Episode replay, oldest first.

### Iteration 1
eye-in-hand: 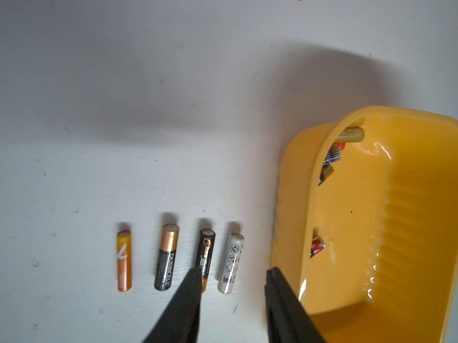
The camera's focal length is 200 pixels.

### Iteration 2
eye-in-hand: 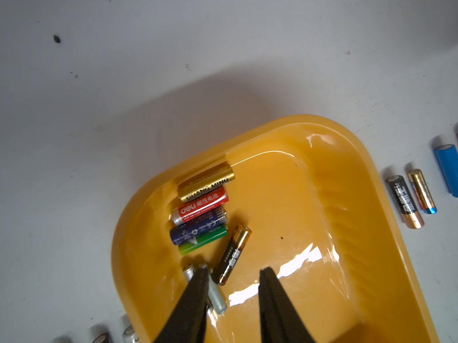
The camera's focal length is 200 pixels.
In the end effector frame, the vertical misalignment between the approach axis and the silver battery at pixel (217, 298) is 8.6 cm down.
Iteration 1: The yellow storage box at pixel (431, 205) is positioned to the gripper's right.

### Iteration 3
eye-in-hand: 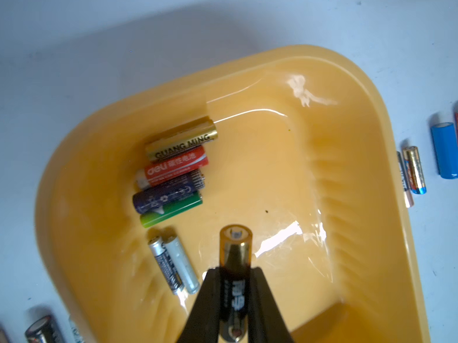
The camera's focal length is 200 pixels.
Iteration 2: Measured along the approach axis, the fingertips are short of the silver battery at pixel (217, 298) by 4.1 cm.

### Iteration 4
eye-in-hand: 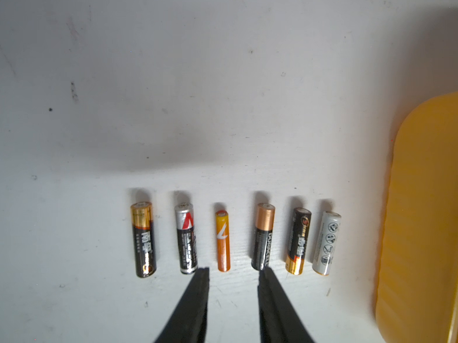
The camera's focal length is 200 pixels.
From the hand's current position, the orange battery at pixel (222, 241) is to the left.

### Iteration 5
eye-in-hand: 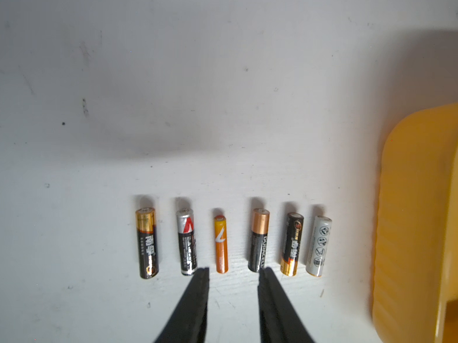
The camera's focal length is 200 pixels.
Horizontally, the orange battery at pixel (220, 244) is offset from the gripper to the left.
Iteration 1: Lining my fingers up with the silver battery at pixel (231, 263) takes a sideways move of 0.4 cm left.
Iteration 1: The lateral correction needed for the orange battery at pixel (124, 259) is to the left.
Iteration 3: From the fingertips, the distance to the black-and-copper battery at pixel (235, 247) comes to 2.7 cm.
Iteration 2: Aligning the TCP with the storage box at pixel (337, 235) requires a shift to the right.
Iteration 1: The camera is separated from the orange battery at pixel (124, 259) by 15.2 cm.
